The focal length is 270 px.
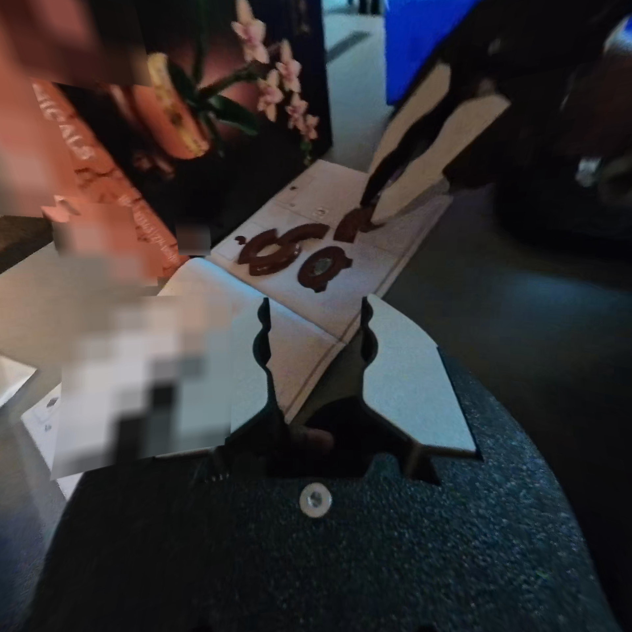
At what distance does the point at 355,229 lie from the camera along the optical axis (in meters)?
0.238

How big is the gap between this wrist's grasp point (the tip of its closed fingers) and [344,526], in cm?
10.8

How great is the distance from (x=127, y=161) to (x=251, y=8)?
0.486 ft

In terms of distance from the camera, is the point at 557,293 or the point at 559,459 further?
the point at 557,293

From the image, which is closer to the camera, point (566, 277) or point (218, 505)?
point (218, 505)

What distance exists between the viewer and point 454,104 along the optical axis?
0.542ft

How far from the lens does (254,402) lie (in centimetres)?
7.4

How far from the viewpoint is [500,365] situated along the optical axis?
7.27 inches

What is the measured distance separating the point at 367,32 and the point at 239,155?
22.30 inches

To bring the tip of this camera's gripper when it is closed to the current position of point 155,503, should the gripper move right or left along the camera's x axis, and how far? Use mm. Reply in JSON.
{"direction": "left", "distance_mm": 32}

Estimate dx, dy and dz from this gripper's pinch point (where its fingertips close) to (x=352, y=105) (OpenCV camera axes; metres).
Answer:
(0.055, -0.312, 0.259)

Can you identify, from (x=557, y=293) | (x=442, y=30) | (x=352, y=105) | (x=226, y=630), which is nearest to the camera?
(x=226, y=630)

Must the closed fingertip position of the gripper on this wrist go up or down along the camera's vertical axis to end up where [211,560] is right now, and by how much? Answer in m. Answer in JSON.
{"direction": "down", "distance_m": 0.048}

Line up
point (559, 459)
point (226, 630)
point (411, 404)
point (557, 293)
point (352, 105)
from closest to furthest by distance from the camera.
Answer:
1. point (226, 630)
2. point (411, 404)
3. point (559, 459)
4. point (557, 293)
5. point (352, 105)

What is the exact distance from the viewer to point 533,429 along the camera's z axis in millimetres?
163

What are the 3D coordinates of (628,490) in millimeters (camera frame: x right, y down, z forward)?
(168, 94, 143)

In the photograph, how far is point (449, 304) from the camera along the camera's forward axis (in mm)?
213

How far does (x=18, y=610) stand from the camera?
148mm

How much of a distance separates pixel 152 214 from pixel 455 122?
227 mm

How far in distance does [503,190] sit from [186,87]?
290mm

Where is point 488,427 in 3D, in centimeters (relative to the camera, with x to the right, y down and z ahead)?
(4.3, 2.8, 6.6)

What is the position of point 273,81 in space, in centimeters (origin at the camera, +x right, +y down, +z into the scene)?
(-3.9, -21.2, 24.0)

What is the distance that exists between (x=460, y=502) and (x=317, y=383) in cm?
14.8

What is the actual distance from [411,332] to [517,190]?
0.829 feet

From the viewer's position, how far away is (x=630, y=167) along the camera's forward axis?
173 millimetres

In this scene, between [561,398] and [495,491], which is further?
[561,398]

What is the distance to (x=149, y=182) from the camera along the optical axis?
206mm
